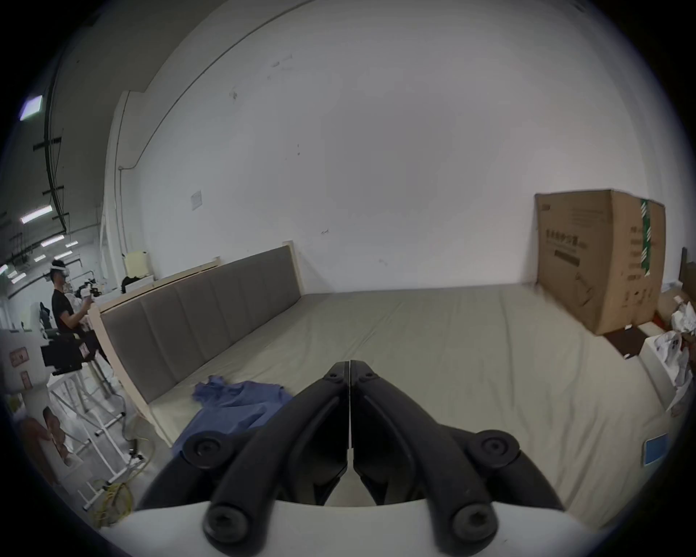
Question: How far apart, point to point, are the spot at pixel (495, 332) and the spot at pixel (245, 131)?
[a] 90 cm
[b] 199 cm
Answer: [b]

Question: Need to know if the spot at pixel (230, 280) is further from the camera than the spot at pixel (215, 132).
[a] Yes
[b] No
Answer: [b]

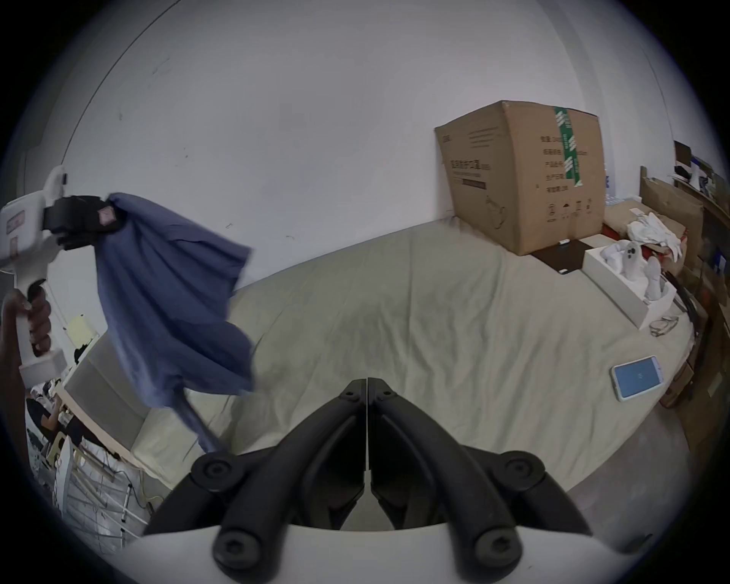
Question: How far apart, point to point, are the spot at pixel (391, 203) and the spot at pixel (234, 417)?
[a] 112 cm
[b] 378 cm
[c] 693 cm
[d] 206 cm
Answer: [a]

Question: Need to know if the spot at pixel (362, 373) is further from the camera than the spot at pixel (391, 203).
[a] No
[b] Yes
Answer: [a]

